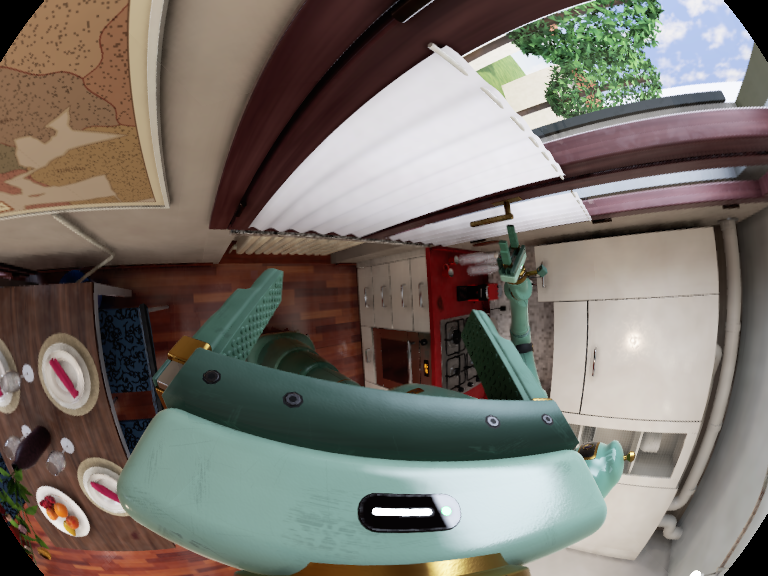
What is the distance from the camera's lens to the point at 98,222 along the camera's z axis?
0.44m

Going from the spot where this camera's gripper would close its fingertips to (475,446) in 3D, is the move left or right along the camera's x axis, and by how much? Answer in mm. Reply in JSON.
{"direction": "right", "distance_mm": 25}

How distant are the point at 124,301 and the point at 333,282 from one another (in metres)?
1.57

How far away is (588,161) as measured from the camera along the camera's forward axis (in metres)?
0.35

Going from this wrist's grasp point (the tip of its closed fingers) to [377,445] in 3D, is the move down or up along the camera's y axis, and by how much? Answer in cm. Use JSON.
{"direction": "down", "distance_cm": 2.2}

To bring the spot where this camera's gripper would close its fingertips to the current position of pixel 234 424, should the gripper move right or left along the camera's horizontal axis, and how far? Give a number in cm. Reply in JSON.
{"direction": "left", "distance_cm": 2.7}

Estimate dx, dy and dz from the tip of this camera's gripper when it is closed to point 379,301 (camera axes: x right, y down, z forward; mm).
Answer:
(-29, 87, 1783)

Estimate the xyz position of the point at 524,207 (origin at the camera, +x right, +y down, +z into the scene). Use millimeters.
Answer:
(379, -217, 633)

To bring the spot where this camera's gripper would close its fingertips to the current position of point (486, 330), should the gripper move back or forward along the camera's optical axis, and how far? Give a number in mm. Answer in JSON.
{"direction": "back", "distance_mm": 18}

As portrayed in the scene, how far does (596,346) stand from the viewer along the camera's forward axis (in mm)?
1032

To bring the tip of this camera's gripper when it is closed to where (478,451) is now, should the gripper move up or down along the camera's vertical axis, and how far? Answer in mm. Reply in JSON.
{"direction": "down", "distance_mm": 28}

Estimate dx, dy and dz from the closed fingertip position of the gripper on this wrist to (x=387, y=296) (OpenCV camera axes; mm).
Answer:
(28, 49, 1713)

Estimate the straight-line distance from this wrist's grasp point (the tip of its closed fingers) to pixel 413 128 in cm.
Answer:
26.7

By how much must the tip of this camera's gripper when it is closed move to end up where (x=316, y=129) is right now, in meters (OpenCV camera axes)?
(-0.083, -0.213, 0.142)

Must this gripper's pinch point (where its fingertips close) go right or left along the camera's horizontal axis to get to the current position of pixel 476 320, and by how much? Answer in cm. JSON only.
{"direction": "right", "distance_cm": 5.6}

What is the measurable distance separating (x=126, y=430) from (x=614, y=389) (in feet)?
8.04

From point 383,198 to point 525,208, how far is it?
15.35 inches

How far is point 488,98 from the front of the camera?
23.2 cm

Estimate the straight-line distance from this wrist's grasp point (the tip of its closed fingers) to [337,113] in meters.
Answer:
0.25

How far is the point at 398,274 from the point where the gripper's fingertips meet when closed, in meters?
1.62
